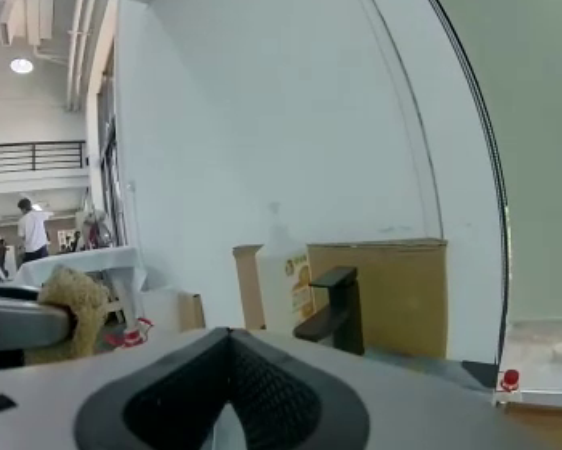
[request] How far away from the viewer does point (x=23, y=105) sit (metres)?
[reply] 3.356
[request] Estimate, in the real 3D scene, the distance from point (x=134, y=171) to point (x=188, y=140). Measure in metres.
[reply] 0.994
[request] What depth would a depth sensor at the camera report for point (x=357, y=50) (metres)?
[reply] 0.457
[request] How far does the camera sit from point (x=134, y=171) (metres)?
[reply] 1.650
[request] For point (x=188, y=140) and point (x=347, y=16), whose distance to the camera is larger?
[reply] point (x=188, y=140)
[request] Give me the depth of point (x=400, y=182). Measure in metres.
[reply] 0.452
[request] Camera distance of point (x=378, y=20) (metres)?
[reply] 0.402
